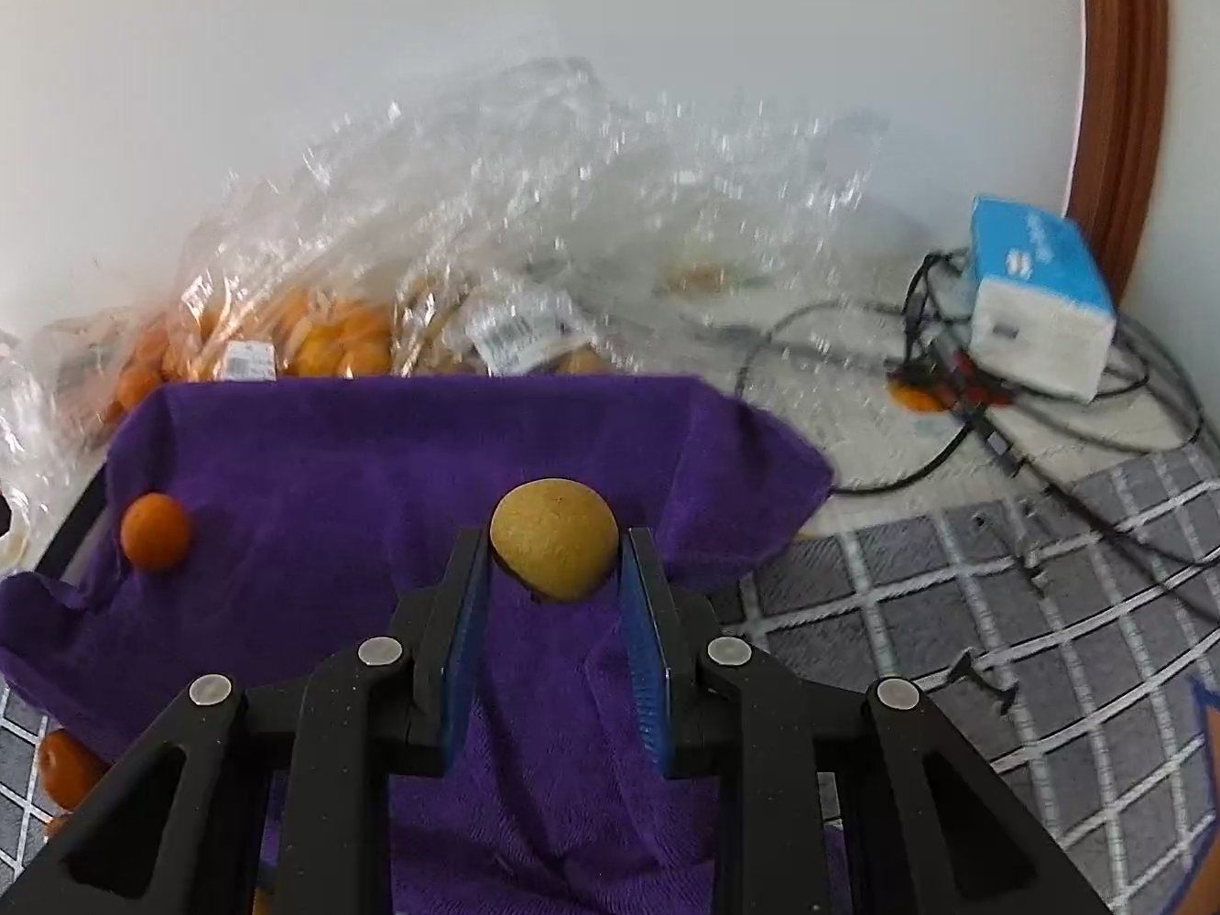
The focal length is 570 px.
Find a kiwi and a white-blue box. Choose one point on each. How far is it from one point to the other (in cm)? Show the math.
Kiwi: pixel (555, 536), depth ≈ 11.1 cm
White-blue box: pixel (1018, 312), depth ≈ 21.6 cm
Offset in the image plane ≈ 25.1 cm
Depth offset = 21.6 - 11.1 = 10.5 cm
Total distance = sqrt(offset in the image plane^2 + depth offset^2) = sqrt(25.1^2 + 10.5^2) = 27.2 cm
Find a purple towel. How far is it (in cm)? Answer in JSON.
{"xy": [326, 498], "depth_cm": 25.0}
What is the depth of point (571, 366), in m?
0.26
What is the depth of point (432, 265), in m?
0.31
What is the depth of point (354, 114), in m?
0.32
